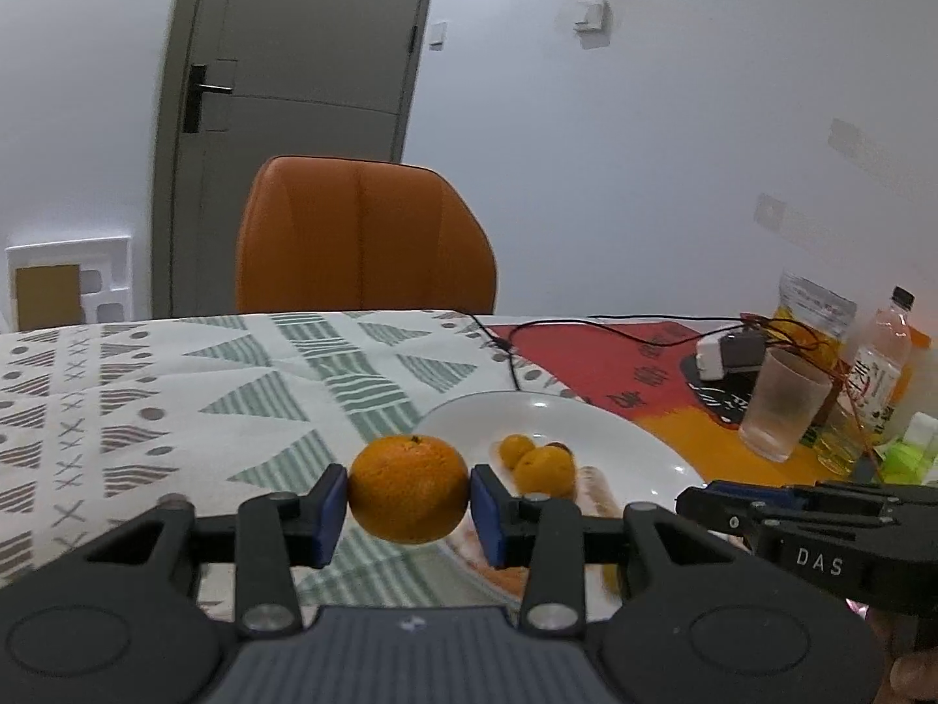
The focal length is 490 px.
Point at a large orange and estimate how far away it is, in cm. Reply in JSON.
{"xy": [407, 484], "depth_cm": 13.5}
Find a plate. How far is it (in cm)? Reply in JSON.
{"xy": [617, 455], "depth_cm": 32.2}
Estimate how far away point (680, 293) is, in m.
0.819
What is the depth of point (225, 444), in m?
0.292
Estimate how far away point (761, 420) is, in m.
0.398
